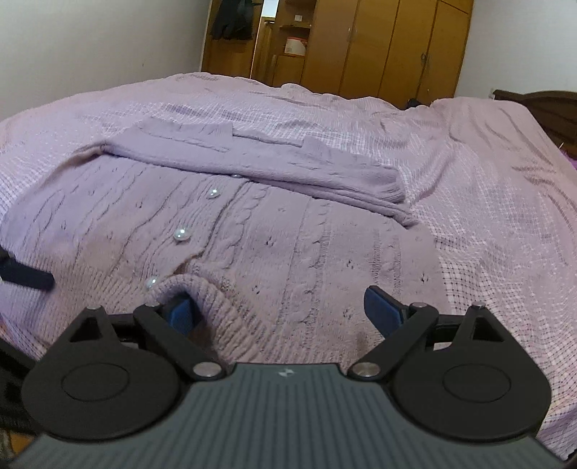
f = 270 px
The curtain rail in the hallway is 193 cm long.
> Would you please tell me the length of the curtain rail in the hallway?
193 cm.
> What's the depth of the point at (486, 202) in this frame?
about 18.7 inches
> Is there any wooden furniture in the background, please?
Yes, there is wooden furniture in the background.
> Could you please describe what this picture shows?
A pale pinkish-grey garment with shiny round fasteners is spread out on a textured bedspread, with a black gripper in the foreground and wooden furniture behind.
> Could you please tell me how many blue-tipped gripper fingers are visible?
Two blue-tipped fingers.
